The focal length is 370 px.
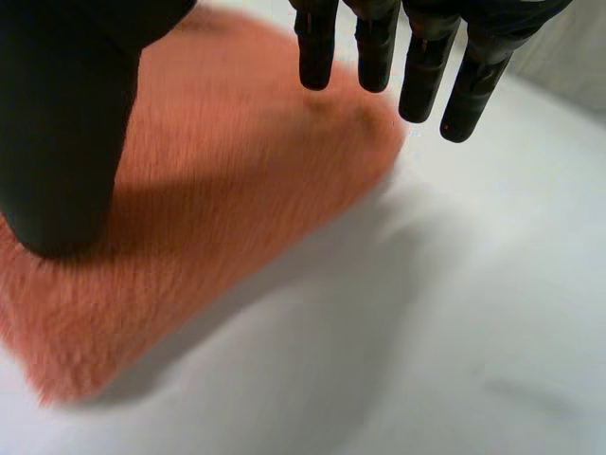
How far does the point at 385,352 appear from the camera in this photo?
0.148 metres

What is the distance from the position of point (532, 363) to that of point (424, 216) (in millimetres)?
94

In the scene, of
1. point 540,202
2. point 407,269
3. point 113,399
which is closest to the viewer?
point 113,399

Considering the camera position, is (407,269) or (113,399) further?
(407,269)

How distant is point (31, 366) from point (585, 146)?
0.507 meters

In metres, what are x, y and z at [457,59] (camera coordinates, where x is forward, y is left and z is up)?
(0.560, -0.239, 0.249)

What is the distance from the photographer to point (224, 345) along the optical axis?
0.438ft

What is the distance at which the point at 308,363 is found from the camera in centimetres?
13.6

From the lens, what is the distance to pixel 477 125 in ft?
1.181

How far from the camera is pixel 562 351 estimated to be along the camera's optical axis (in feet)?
0.562

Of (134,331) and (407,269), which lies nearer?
(134,331)

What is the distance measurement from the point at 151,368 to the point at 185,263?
4.1cm

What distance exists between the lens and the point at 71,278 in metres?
0.132

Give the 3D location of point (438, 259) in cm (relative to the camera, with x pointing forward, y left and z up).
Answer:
(19.8, -7.4, -1.9)

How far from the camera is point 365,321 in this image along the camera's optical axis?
0.156 m

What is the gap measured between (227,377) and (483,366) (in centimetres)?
10.5

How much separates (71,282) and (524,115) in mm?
476

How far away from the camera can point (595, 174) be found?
1.134 feet

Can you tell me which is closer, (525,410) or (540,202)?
(525,410)

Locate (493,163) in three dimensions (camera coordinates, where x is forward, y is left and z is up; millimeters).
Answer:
(303, -159, 50)

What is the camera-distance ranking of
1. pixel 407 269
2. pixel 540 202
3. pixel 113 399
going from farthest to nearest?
pixel 540 202, pixel 407 269, pixel 113 399

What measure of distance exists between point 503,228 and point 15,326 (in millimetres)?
250

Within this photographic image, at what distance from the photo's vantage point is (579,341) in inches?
7.03
